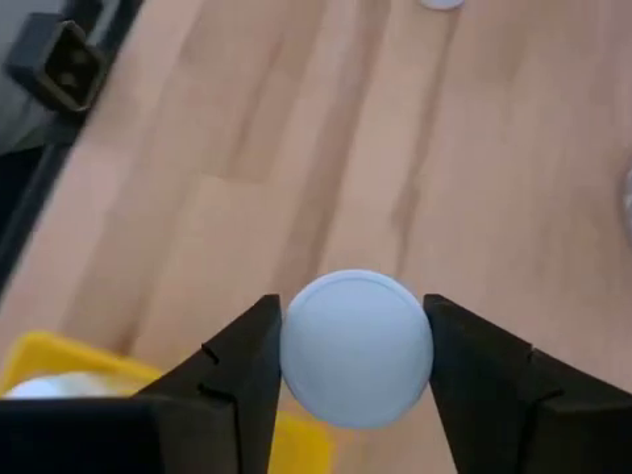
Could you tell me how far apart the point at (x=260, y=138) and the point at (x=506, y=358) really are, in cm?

Roughly 23.8 cm

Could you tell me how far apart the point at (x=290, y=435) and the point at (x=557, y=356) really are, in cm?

Roughly 15.1 cm

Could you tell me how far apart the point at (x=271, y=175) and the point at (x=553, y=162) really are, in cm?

Roughly 17.6 cm

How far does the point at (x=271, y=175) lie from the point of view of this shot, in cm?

Roughly 27.4 cm

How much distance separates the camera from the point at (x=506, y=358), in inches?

Roughly 2.8 in

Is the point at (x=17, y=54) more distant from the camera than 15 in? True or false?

False

